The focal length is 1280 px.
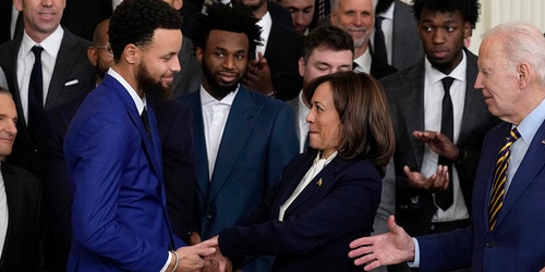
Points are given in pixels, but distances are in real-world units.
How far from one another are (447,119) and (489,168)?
1.53 meters

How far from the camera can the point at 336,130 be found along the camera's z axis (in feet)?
15.1

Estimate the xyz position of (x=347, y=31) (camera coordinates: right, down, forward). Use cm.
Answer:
(39, -55, 666)

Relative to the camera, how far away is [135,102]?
4349mm

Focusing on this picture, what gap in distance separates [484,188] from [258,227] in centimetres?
80

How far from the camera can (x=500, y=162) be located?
4443 mm

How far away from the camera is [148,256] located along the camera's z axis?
4.27 m

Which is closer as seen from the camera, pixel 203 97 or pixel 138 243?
pixel 138 243

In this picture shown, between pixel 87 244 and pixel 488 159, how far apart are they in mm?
1435

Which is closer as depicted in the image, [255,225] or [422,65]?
[255,225]

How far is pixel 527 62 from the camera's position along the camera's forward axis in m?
4.33

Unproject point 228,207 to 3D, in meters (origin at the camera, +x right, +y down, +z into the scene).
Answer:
(-0.19, 0.31, 5.58)

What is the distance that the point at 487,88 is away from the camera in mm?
4412

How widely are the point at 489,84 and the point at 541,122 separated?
22cm

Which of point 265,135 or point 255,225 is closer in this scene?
point 255,225

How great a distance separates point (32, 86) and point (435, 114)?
196 cm

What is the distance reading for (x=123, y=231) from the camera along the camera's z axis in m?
4.21

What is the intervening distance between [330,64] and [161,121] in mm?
1057

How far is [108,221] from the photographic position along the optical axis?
4151 millimetres

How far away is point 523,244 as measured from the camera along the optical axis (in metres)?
4.27

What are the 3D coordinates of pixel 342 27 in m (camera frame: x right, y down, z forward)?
(0.37, -0.57, 6.72)
